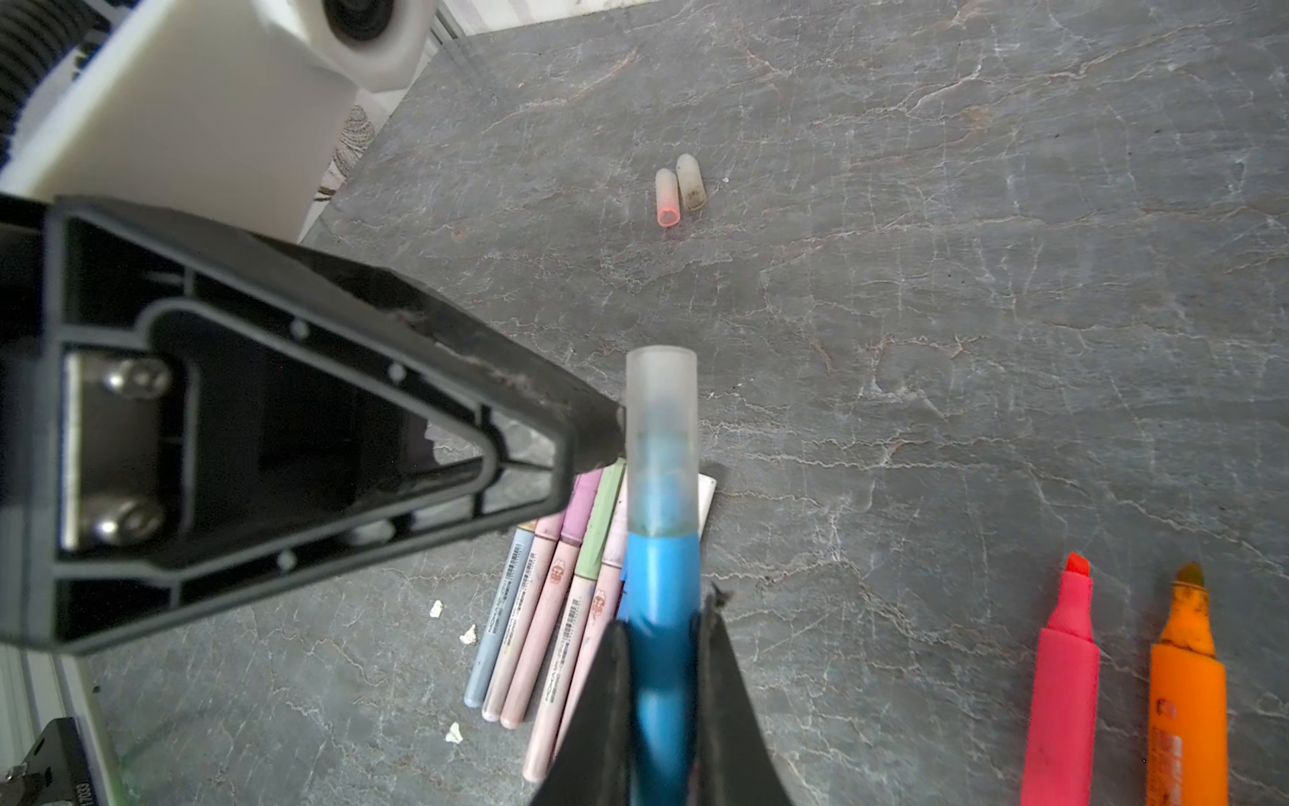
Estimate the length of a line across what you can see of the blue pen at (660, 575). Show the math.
Real size ≈ 1.4 cm
Edges: (629, 576), (699, 575)
Apparent size = √((699 - 629)² + (576 - 575)²) = 70 px
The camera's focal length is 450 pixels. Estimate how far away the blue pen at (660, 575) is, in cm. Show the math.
Distance = focal length · real size / apparent size = 450 · 1.4 / 70 = 9.0 cm
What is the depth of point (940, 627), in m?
0.172
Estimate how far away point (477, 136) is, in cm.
47.4
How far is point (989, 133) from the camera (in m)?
0.246
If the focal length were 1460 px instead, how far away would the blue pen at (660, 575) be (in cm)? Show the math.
Distance = focal length · real size / apparent size = 1460 · 1.4 / 70 = 29.2 cm
